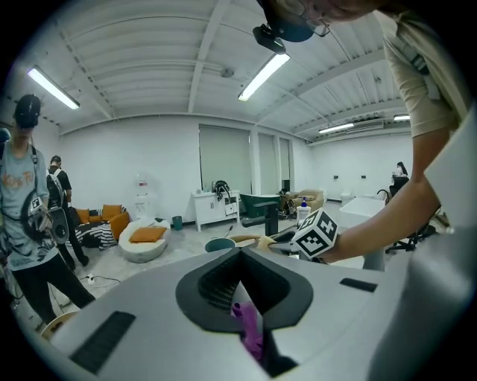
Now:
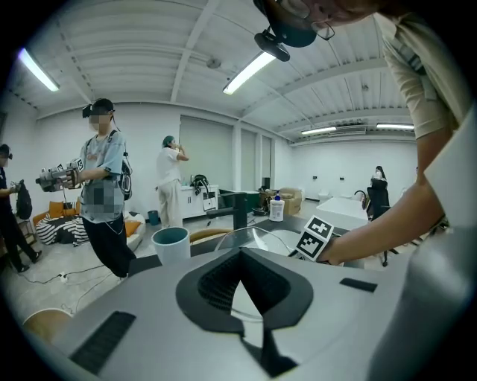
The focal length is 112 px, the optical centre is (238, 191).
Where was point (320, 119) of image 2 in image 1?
[336, 116]
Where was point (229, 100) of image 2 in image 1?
[244, 106]
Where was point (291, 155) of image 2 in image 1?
[310, 155]
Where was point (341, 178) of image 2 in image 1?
[363, 177]
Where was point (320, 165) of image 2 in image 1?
[339, 164]
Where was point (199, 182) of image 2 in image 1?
[221, 188]
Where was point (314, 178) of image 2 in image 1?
[335, 177]
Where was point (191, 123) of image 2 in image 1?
[209, 131]
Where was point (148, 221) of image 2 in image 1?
[173, 226]
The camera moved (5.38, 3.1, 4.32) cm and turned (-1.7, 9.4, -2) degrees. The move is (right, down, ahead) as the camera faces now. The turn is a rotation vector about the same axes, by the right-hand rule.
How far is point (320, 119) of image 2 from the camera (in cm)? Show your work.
Same point in image 1: (336, 116)
Lens distortion: too large to triangulate
Estimated depth ≈ 256.9 cm
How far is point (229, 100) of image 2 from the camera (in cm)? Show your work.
Same point in image 1: (244, 106)
Lens distortion: too large to triangulate
Estimated depth ≈ 231.6 cm
